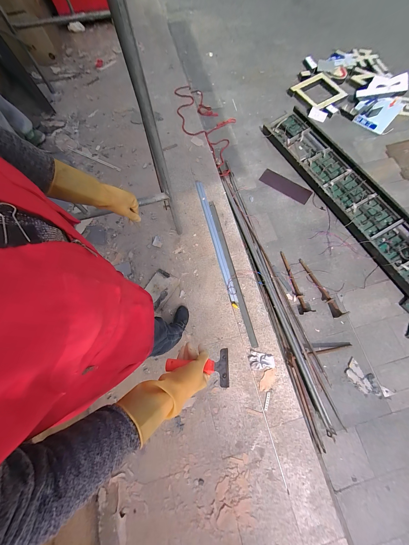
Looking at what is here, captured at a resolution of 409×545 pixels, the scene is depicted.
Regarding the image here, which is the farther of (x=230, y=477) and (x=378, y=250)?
(x=378, y=250)

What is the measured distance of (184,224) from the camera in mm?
1469

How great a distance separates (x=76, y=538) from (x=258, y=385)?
114.3 centimetres

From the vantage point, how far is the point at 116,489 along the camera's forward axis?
1.016 meters

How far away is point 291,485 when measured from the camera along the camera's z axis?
1.142 metres

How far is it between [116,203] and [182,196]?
1145mm

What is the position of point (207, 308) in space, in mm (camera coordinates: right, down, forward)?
(22, 249, 1278)

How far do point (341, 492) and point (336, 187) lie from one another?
240.1 centimetres

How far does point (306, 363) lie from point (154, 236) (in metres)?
1.529

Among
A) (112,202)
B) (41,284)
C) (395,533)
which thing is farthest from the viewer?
(395,533)

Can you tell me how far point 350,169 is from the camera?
5.920 ft

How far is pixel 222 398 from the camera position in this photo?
1.132m

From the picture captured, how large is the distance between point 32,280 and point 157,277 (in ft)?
3.901

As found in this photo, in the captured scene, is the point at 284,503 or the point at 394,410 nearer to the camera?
the point at 284,503

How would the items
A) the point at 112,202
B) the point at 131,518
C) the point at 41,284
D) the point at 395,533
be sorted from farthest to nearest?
1. the point at 395,533
2. the point at 131,518
3. the point at 112,202
4. the point at 41,284

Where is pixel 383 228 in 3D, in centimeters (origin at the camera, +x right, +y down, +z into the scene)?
(163.4, -40.5, 169.6)

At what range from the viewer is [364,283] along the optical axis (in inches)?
64.53

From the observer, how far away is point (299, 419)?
1223 mm

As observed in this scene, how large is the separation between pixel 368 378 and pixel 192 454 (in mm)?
1385

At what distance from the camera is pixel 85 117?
2.046 metres

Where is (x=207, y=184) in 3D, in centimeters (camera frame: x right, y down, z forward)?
(2.5, -82.5, 174.5)

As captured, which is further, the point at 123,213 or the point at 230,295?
the point at 230,295

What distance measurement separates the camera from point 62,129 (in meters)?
1.922
